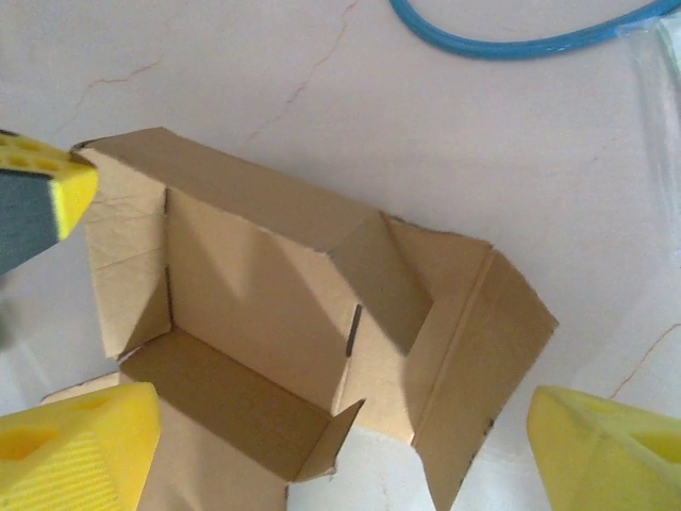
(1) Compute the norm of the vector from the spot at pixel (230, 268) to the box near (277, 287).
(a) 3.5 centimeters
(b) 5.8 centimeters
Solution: a
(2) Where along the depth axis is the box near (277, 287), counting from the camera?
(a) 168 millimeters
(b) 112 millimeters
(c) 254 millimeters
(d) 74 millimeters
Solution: c
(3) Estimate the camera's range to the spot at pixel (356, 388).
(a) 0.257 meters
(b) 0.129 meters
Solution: a
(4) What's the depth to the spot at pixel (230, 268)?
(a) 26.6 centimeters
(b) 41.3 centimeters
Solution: a
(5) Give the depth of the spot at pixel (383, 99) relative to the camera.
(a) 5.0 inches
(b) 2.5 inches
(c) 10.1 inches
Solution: c
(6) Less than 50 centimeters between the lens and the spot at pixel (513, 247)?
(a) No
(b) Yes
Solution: b
